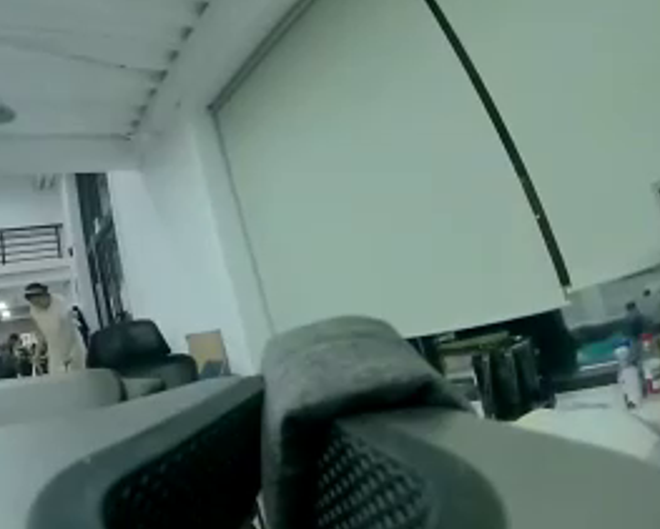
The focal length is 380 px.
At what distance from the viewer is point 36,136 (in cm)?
252.2

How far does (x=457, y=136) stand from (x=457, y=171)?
13.7 cm

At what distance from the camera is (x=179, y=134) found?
2547 mm

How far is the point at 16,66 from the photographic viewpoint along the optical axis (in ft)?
5.550

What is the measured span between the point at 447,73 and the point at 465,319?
98.1cm

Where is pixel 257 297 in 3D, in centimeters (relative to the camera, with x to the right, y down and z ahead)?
(-46.9, 22.0, 246.0)

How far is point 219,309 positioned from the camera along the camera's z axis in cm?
253.1

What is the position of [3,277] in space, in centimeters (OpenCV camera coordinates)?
(-477.1, 39.7, 445.6)

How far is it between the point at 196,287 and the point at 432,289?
1781 mm

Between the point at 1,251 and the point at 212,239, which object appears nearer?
the point at 212,239

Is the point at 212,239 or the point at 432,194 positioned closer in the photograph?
the point at 432,194

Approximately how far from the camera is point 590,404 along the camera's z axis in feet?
3.976

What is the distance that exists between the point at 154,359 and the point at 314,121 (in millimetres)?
1389

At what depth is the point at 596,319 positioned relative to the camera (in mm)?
1684

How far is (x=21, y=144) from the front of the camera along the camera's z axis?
244.7 centimetres

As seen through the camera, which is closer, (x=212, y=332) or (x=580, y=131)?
(x=580, y=131)

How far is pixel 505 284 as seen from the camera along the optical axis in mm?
1401
